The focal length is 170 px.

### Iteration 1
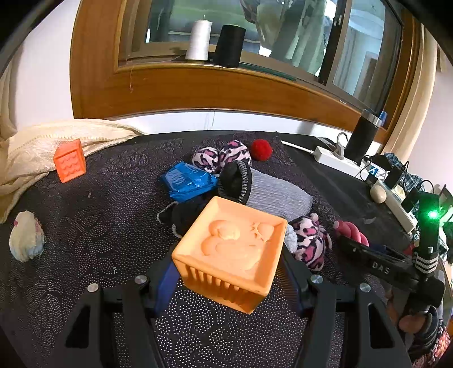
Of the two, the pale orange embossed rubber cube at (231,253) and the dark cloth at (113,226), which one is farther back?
The dark cloth
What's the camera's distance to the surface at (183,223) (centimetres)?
17.0 cm
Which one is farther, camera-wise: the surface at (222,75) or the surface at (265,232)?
The surface at (222,75)

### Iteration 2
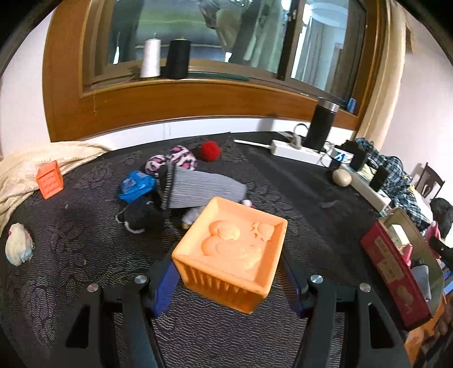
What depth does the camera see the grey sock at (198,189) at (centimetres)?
19.5 cm

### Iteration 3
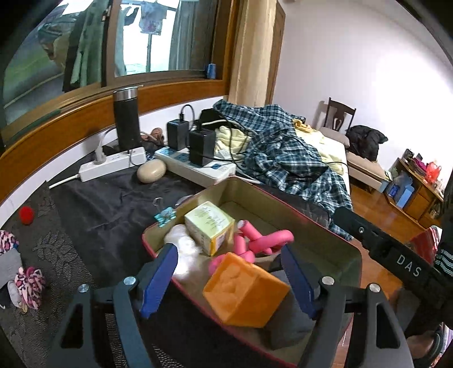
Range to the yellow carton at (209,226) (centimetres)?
21.3 cm
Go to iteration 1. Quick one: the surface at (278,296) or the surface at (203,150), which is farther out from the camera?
The surface at (203,150)

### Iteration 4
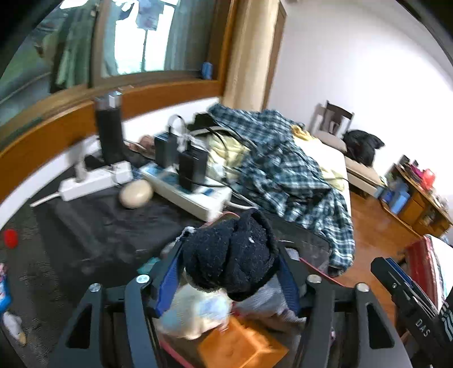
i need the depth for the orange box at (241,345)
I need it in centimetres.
10.4 cm
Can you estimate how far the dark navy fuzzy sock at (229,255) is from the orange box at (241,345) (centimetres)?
9.0 cm
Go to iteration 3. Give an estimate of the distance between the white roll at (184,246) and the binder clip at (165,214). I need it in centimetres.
4.5 cm
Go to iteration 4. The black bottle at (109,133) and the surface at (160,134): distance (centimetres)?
12.6 cm
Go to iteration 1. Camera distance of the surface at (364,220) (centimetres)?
27.2 cm
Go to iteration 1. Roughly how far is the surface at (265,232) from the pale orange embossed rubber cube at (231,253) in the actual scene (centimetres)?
2.6 cm
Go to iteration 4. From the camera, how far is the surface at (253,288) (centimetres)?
8.9 cm
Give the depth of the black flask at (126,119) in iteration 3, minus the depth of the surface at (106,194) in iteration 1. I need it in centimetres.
13.8 cm
